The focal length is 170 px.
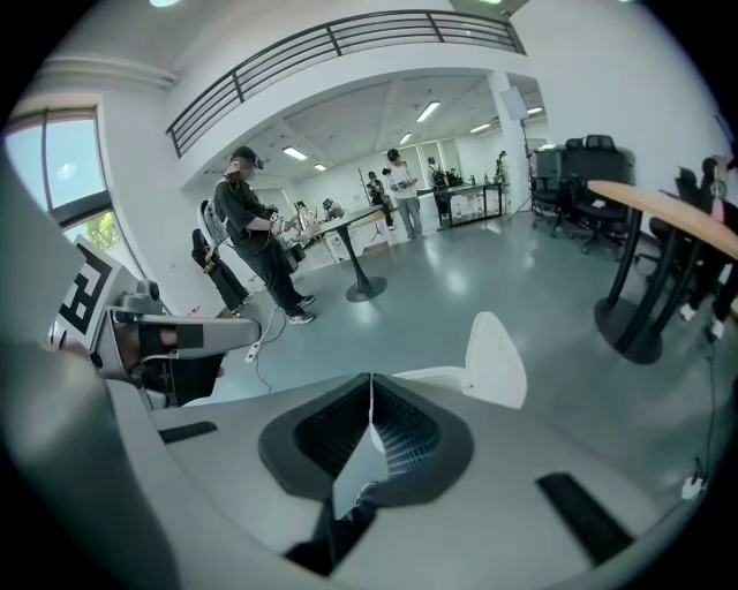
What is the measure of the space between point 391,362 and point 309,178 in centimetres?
705.0

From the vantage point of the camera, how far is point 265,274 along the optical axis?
4.430ft

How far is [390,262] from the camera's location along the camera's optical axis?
2083mm

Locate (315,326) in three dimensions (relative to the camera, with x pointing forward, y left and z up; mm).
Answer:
(1486, 498, -307)

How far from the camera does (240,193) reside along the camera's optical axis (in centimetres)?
100.7

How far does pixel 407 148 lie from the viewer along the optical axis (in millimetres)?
5520

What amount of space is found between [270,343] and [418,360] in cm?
133.2

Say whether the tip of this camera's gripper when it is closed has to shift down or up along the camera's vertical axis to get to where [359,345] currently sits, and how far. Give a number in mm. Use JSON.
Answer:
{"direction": "down", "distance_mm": 311}

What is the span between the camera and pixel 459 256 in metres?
1.685

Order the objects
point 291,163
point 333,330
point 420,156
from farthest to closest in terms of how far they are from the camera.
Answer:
1. point 420,156
2. point 291,163
3. point 333,330

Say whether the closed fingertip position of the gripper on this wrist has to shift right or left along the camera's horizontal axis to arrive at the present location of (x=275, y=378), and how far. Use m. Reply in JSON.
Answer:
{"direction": "left", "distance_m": 0.702}

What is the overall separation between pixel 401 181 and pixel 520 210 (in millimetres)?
2045

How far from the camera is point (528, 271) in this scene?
1145 millimetres

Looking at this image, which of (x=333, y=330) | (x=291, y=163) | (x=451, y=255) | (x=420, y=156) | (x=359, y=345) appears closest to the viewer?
(x=359, y=345)

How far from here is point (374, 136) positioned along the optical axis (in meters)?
4.147

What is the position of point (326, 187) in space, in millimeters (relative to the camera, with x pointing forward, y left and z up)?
(5883, 1684, 3952)

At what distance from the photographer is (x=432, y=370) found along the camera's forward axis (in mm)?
436

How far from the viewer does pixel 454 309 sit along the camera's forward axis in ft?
3.737

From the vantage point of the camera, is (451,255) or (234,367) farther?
(451,255)

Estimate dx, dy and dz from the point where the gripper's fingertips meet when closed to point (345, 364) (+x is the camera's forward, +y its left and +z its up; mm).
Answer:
(949, 160, -411)

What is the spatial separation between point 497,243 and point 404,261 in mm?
1087

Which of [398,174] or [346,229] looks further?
[398,174]

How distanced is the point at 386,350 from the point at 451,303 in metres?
0.577

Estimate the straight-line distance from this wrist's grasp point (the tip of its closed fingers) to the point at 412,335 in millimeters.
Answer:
1035

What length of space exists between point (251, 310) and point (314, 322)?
147.5 centimetres

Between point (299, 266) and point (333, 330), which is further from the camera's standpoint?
point (299, 266)

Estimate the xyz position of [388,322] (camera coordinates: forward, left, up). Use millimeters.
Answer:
(1252, -119, -219)
